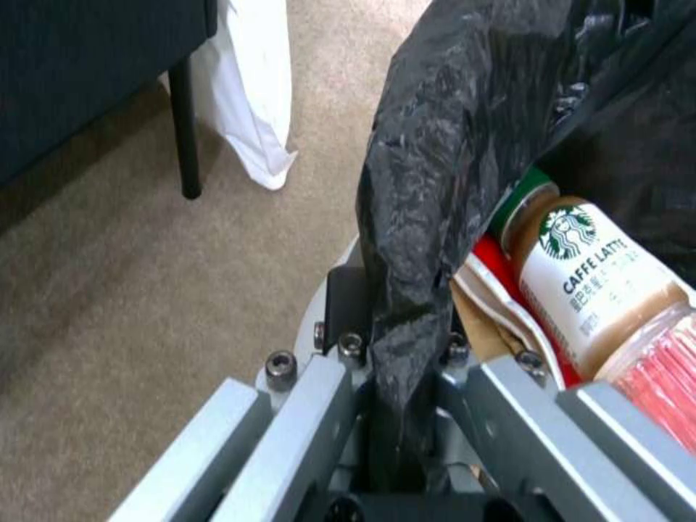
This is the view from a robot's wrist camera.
**Question:** When you look at this photo, can you tell me which of the two, the black leg @ column 185, row 132 or the coffee bottle @ column 588, row 283, is positioned farther away from the camera that took it?
A. the black leg
B. the coffee bottle
**Answer:** A.

**Question:** Not the pixel distance, the real one: how far is the coffee bottle @ column 588, row 283 from the spot at pixel column 157, row 284?
A. 87.5 cm
B. 43.8 cm
**Answer:** B.

**Question:** What's the distance from my viewpoint to the red-white wrapper @ column 501, row 285?
A. 7.9 cm
B. 17.2 cm
**Answer:** B.

**Question:** Which sits closer to the camera, the spot at pixel column 97, row 462 or the spot at pixel column 640, row 258, in this frame?
A. the spot at pixel column 640, row 258
B. the spot at pixel column 97, row 462
**Answer:** A.

